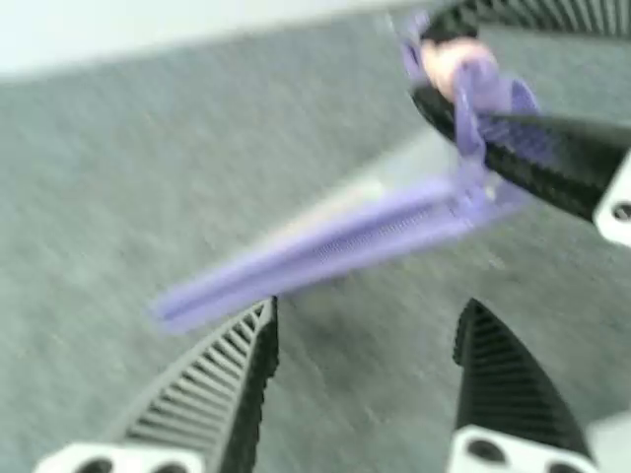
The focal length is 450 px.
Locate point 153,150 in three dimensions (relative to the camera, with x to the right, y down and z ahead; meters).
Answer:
(-0.120, -0.065, 0.351)

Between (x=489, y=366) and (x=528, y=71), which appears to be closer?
(x=489, y=366)

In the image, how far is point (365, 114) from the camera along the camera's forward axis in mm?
389

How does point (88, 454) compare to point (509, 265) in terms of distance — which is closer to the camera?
point (88, 454)

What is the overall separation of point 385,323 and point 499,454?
239 mm

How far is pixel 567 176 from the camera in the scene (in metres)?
0.13

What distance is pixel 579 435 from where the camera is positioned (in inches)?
3.06

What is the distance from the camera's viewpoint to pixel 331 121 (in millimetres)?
381

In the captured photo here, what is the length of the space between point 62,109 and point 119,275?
15.6 cm

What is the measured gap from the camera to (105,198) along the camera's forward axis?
32.8 cm

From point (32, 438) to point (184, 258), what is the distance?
0.436 feet

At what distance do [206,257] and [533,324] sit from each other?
9.27 inches

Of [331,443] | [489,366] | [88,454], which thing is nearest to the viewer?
[88,454]

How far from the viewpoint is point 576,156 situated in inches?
5.04

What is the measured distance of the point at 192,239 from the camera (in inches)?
12.54

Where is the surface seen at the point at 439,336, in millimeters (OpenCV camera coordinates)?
(90, 71, 307)

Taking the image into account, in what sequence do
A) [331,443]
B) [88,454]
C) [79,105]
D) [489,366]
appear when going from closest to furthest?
[88,454] < [489,366] < [331,443] < [79,105]

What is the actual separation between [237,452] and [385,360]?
22.4 centimetres

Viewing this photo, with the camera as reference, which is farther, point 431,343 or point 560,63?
point 560,63

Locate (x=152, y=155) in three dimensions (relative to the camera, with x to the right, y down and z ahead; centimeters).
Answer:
(-12.1, -6.0, 34.9)

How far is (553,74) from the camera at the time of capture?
43.6 centimetres

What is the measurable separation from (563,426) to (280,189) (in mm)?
282

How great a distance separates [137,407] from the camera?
8.7 centimetres
